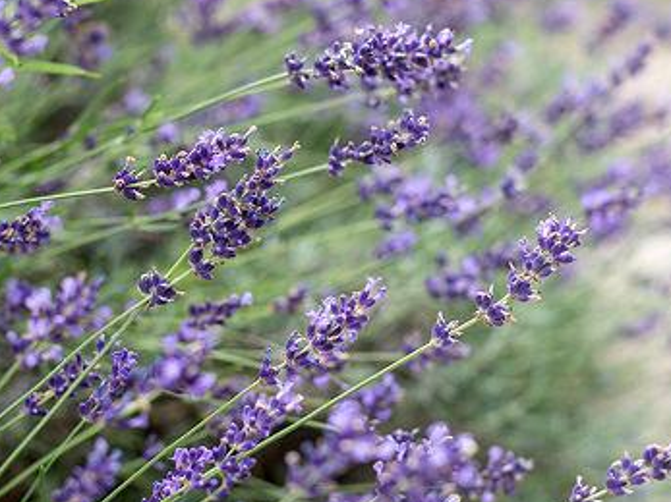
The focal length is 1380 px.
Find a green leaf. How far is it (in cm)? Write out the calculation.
Position in the image: (55, 68)
Edges: (18, 66), (101, 76)
Span in pixels = sqrt((101 - 18)^2 + (76 - 66)^2) = 84 px
Actual span ≈ 2.5 cm
Distance from the camera = focal length * actual span / span in pixels = 1380 * 2.5 / 84 = 41.1 cm
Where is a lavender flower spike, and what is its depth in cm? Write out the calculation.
Position in the image: (333, 327)
Edges: (291, 367), (383, 282)
Span in pixels = sqrt((383 - 291)^2 + (367 - 282)^2) = 125 px
Actual span ≈ 3.3 cm
Distance from the camera = focal length * actual span / span in pixels = 1380 * 3.3 / 125 = 36.4 cm
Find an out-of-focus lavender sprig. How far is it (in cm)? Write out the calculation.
Position in the image: (385, 62)
Edges: (287, 68), (465, 56)
Span in pixels = sqrt((465 - 287)^2 + (68 - 56)^2) = 178 px
Actual span ≈ 4.9 cm
Distance from the camera = focal length * actual span / span in pixels = 1380 * 4.9 / 178 = 38.0 cm
